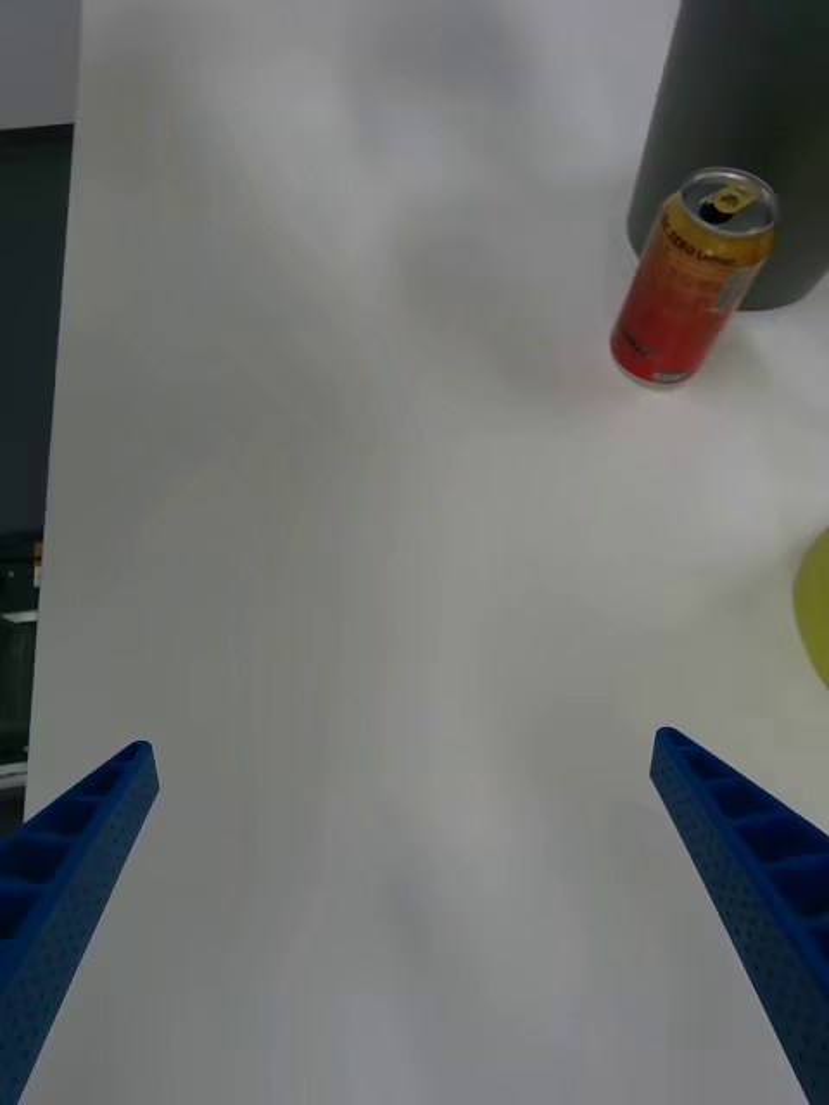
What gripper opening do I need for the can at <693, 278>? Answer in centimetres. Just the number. 6.4
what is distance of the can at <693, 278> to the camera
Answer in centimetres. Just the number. 37.9
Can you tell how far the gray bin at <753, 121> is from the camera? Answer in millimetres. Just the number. 387
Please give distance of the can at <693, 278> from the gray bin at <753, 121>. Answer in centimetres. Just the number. 10.3
